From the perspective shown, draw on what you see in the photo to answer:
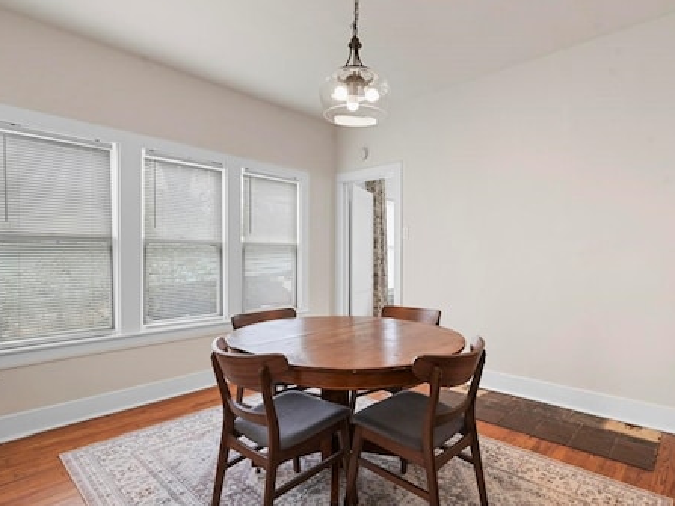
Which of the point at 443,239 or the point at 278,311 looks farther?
the point at 443,239

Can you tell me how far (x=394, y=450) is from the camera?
1614 mm

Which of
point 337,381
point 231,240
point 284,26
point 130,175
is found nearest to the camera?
point 337,381

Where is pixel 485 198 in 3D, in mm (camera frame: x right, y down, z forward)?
(1352, -492, 3438)

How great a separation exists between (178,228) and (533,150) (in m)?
3.14

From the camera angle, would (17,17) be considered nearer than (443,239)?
Yes

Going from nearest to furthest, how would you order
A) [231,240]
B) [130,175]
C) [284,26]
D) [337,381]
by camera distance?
[337,381]
[284,26]
[130,175]
[231,240]

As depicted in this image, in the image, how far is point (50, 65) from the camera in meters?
3.02

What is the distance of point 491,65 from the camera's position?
128 inches

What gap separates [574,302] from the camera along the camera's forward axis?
2886mm

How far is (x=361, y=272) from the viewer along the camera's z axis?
513 cm

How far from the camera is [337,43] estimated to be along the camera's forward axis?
3.00 m

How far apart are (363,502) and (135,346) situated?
233 centimetres

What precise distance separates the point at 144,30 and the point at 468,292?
330cm

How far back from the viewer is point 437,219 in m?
3.81

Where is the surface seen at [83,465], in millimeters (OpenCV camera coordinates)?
(-1427, 1218, 2403)

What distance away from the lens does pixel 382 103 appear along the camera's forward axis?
7.27 ft

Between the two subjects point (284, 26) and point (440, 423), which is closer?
point (440, 423)

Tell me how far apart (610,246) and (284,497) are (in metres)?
2.70

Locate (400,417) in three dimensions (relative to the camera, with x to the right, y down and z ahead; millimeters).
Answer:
(294, 739, 1734)

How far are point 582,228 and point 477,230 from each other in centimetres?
87

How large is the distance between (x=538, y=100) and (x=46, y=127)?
3684mm

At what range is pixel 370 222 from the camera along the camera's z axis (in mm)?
5350
